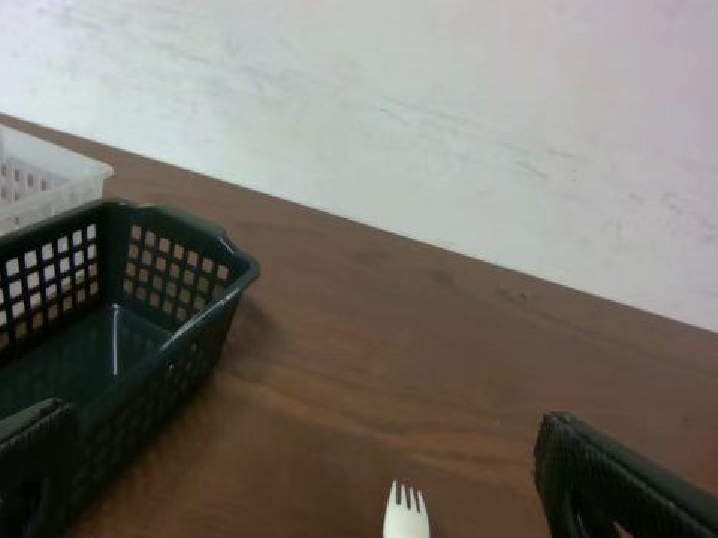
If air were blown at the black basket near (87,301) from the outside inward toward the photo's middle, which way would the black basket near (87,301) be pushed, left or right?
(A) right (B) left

(A) right

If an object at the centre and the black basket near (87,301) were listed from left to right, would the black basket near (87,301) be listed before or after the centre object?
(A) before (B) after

(A) before

